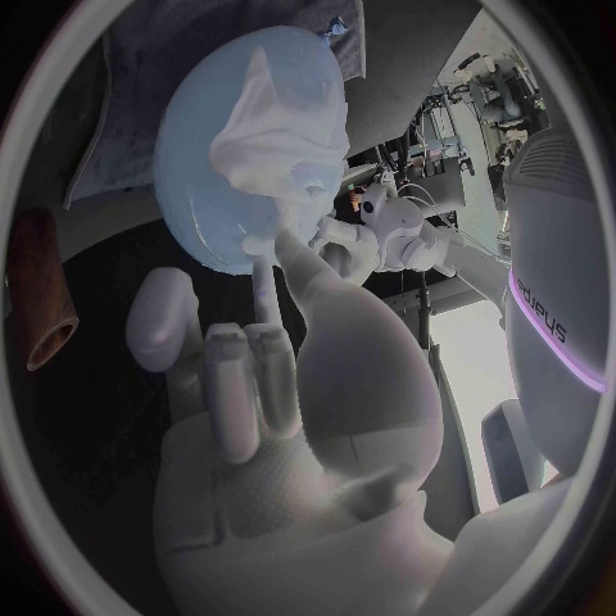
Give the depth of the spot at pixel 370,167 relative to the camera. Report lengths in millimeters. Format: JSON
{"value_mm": 1261}
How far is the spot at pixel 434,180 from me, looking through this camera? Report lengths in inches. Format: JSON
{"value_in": 38.0}
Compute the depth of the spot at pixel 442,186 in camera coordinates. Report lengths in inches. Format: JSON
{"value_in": 37.3}
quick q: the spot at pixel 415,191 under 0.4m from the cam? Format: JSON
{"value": false}
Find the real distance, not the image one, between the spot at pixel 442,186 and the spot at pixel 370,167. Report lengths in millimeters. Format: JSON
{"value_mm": 620}
